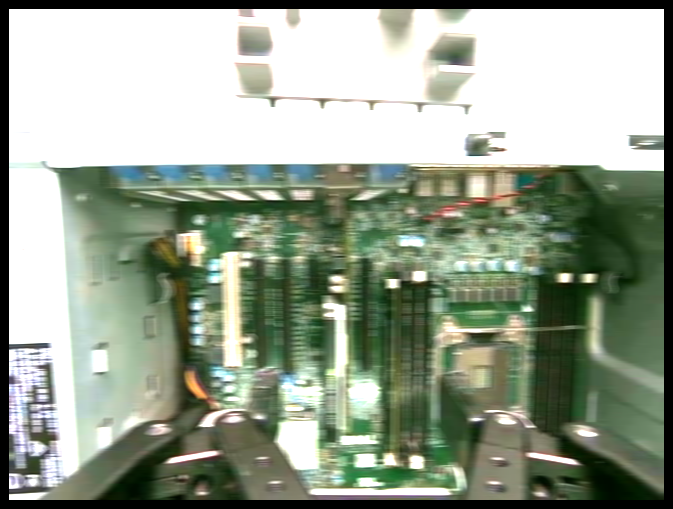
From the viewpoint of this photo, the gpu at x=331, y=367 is 25.0cm away.
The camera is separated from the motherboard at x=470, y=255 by 32.0cm.
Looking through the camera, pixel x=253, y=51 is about 30.2cm away.
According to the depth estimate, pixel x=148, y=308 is 25.1cm from the camera.
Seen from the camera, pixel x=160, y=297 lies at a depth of 26.6cm.
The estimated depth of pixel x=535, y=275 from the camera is 32.1cm.
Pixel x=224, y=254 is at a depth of 29.4cm.
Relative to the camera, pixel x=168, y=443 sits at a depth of 9.0cm.
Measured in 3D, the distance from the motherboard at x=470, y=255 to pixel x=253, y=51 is 22.9cm.
